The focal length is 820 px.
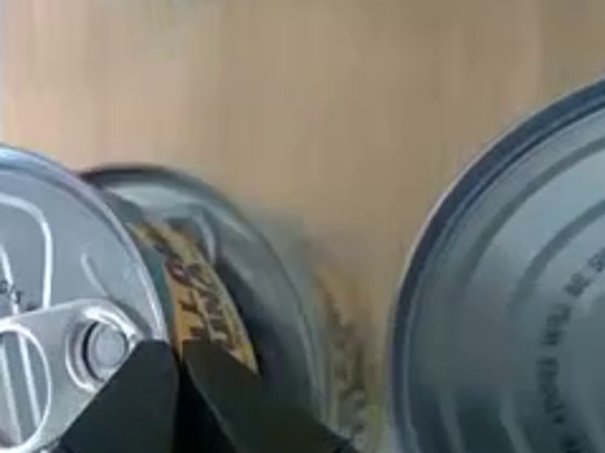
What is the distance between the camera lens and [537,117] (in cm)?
12.5

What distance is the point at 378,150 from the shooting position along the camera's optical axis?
0.556ft

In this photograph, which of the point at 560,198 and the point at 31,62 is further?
the point at 31,62

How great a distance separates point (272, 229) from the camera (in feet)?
0.58

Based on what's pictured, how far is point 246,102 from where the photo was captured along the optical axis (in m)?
0.18

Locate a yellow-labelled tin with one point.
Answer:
(241, 294)

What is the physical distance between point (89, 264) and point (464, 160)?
76 millimetres

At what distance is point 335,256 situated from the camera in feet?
0.56

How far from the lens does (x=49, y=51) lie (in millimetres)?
209

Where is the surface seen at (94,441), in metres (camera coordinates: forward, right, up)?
(0.072, -0.019, -0.020)

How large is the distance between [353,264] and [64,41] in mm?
98

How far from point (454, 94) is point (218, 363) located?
8.7 centimetres

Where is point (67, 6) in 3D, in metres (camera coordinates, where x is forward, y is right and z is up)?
(0.209, -0.061, 0.058)

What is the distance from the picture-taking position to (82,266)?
0.12 meters

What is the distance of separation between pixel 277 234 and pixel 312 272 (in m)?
0.01

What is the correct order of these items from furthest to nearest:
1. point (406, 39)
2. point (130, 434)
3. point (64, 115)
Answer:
point (64, 115), point (406, 39), point (130, 434)

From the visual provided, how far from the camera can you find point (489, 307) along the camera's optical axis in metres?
0.13

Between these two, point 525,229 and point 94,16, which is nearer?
point 525,229
